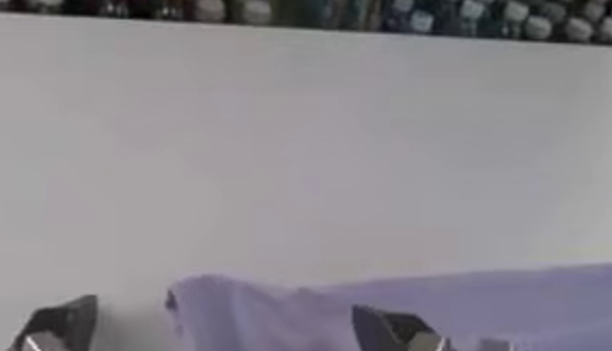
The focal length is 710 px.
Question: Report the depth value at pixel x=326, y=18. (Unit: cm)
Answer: Its depth is about 97.7 centimeters.

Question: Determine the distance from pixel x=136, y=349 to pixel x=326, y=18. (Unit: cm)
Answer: It's about 80.7 centimeters.

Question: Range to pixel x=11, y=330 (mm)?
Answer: The depth is 211 millimeters.

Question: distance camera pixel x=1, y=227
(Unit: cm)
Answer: Its depth is about 24.2 centimeters.

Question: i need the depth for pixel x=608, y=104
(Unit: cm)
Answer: 45.5 centimeters, roughly.

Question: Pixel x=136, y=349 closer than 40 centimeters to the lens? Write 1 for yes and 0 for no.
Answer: 1

